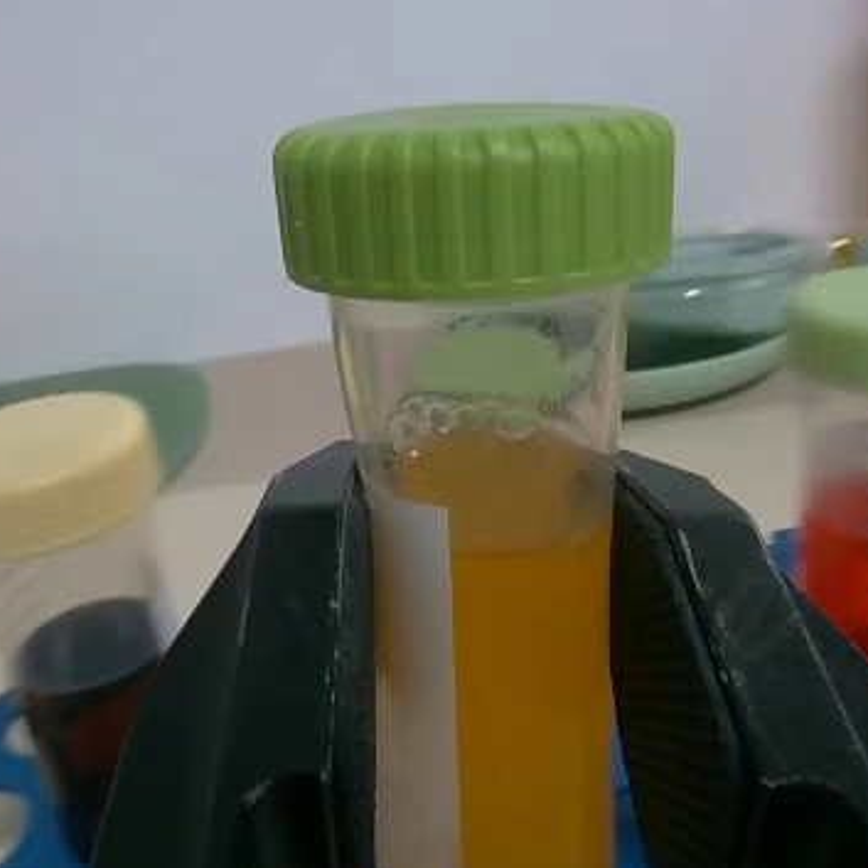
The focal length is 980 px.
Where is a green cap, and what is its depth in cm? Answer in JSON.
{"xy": [461, 200], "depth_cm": 6.8}
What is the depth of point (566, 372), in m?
0.08
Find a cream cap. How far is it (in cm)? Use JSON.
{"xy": [35, 475], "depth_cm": 14.5}
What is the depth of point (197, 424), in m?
0.51
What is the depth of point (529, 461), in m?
0.08
